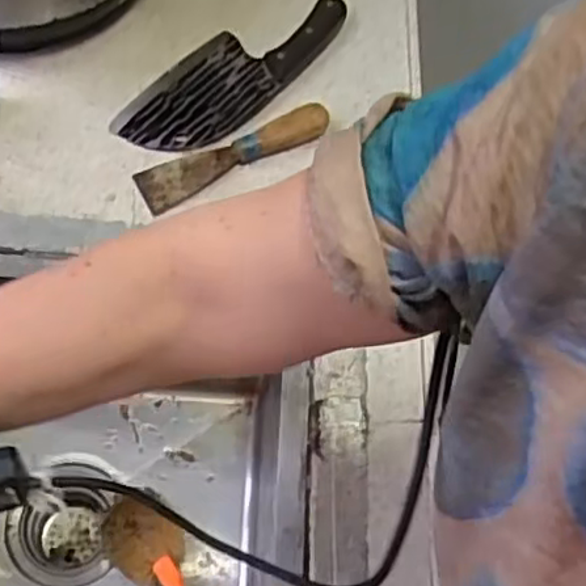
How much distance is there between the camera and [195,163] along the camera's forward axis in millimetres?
702

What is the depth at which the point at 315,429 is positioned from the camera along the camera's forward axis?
0.593 metres

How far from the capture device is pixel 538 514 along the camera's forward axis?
0.289 metres

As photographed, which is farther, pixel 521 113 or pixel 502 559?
pixel 502 559

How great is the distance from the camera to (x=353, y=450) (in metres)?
0.587

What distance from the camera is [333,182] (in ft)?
0.991

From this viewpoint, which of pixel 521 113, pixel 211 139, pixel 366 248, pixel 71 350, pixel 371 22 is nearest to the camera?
pixel 521 113

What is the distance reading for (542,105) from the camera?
0.258 m

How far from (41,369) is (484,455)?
188 millimetres

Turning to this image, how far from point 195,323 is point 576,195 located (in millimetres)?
168

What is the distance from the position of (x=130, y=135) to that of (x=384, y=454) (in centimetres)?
35.6

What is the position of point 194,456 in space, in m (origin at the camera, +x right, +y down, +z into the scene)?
(-0.094, 0.156, 0.771)

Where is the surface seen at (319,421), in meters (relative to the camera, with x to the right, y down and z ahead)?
(0.018, 0.092, 0.595)

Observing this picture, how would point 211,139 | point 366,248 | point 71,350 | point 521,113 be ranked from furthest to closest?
point 211,139
point 71,350
point 366,248
point 521,113

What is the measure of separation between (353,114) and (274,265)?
0.455 meters

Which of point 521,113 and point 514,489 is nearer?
point 521,113

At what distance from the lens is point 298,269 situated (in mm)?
336

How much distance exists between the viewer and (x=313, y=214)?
0.999 ft

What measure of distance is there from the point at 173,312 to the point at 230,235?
0.043 m

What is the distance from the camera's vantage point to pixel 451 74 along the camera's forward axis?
1168 millimetres

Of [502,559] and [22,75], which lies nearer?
[502,559]

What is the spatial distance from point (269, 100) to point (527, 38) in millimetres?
481

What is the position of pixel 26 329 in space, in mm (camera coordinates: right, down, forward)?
(-117, 16, 351)
